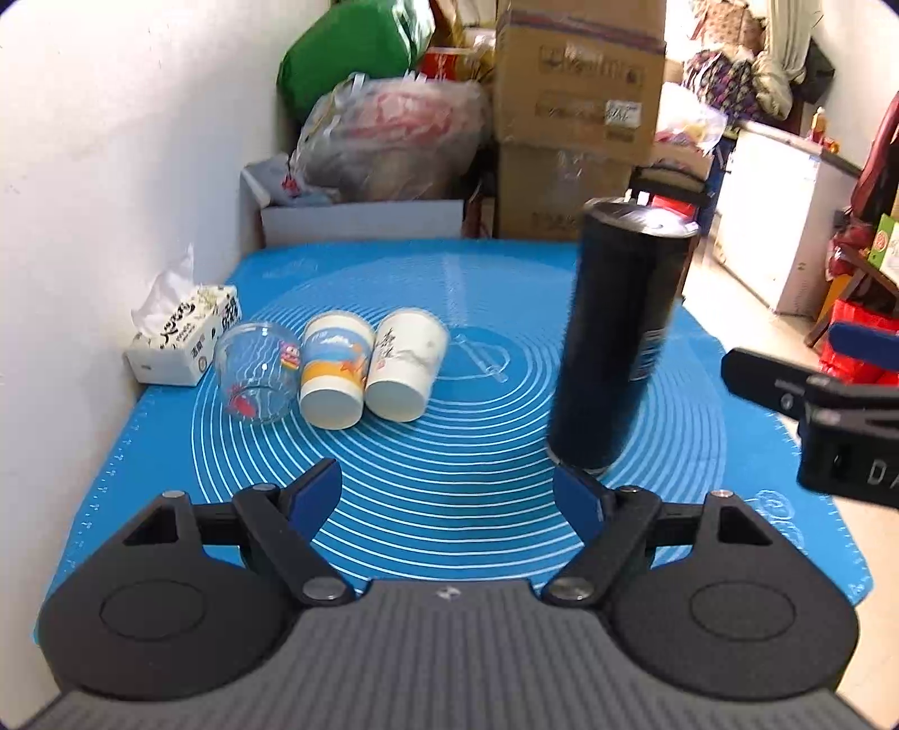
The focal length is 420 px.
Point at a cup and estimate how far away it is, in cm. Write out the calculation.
Pixel: (410, 343)
Edges: (394, 420), (418, 308)
Apparent span = sqrt((418 - 394)^2 + (420 - 308)^2) = 115 px
Real span ≈ 10.1 cm
Distance from the camera = focal length * real span / apparent span = 420 * 10.1 / 115 = 36.9 cm
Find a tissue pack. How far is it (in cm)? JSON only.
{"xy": [176, 356], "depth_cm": 35.3}
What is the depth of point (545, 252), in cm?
66.6
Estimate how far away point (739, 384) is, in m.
0.12
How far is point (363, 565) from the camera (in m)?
0.24
